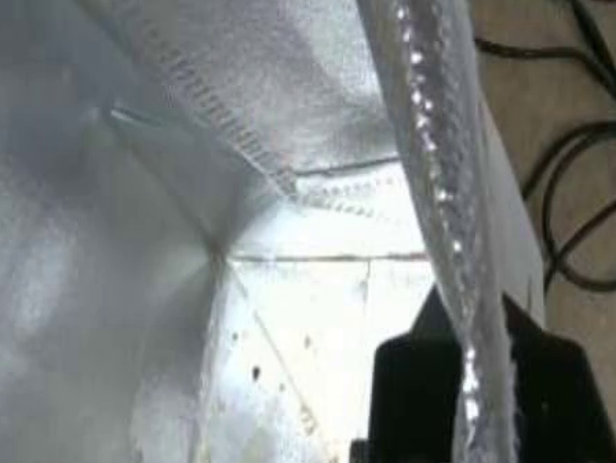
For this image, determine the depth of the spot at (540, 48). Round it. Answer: 22in.
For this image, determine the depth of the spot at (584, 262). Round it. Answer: 19in.
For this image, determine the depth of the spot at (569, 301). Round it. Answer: 18in.
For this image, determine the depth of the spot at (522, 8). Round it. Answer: 23in.
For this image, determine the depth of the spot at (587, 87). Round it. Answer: 22in.
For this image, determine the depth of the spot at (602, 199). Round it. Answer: 20in.
